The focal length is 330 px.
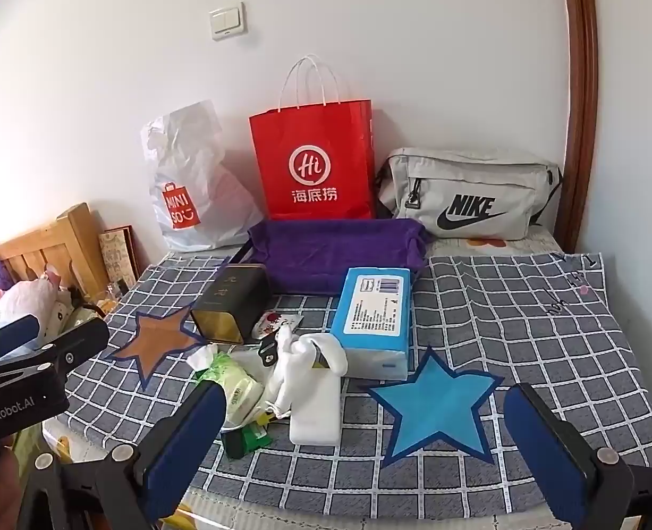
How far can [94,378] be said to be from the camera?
411 mm

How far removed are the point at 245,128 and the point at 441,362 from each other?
0.67 meters

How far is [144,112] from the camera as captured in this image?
2.436ft

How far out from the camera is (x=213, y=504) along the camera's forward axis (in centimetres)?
25.3

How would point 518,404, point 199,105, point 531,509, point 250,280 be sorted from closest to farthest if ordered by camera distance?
point 518,404
point 531,509
point 250,280
point 199,105

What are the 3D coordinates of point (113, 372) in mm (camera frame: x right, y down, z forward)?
(-349, 161, 427)

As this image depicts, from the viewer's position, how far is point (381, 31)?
0.57 m

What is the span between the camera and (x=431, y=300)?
0.48 m

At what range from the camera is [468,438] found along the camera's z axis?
0.904 feet

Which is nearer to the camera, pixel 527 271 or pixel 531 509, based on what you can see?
pixel 531 509

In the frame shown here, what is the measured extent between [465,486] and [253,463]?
0.21 meters

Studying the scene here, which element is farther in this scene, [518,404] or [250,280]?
[250,280]

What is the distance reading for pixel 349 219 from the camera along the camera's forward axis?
0.68 metres

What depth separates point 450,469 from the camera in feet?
0.83

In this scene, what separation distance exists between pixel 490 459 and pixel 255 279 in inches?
15.56

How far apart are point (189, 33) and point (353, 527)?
0.98m

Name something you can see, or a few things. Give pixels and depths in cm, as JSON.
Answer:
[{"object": "dark tea tin", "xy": [231, 305], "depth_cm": 43.2}, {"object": "purple cloth tray", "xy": [332, 252], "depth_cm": 62.7}, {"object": "white drawstring pouch", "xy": [293, 371], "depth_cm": 31.1}, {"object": "green wet-wipe pack", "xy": [234, 384], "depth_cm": 32.2}, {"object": "blue tissue pack", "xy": [375, 321], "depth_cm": 37.3}, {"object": "blue star", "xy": [433, 406], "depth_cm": 31.7}]

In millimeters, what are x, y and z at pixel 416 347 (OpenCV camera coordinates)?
(116, 106, 404)
